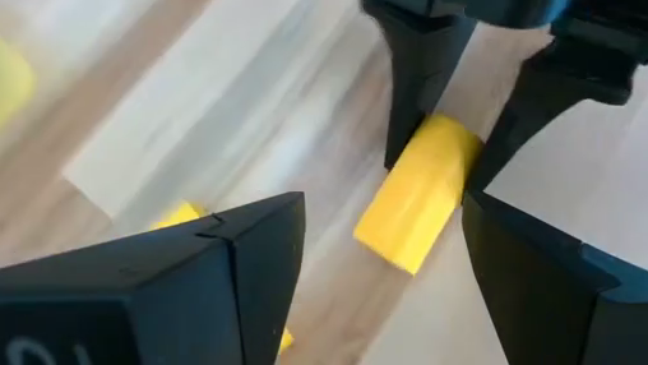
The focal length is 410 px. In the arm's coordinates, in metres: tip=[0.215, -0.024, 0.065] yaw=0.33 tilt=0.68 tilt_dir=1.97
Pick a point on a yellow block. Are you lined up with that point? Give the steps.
Yellow block: pixel (416, 201)
Spot straight below the gripper: (379, 240)
Error right in the picture ~ 0.014 m
Error up in the picture ~ 0.013 m
Picture right, in the arm's axes = (cos(yaw), sin(yaw)) = (cos(0.33), sin(0.33)) = (0.946, 0.324)
Picture up, in the arm's axes = (-sin(yaw), cos(yaw)) = (-0.324, 0.946)
Move = error right * picture right + error up * picture up = 0.014 * (0.946, 0.324) + 0.013 * (-0.324, 0.946) = (0.009, 0.017) m
Goal = tip + move = (0.215, -0.024) + (0.009, 0.017) = (0.224, -0.007) m
Length of the move = sqrt(0.009**2 + 0.017**2) = 0.019 m
Lined up (within 0.02 m)? 0.019 < 0.02, so yes
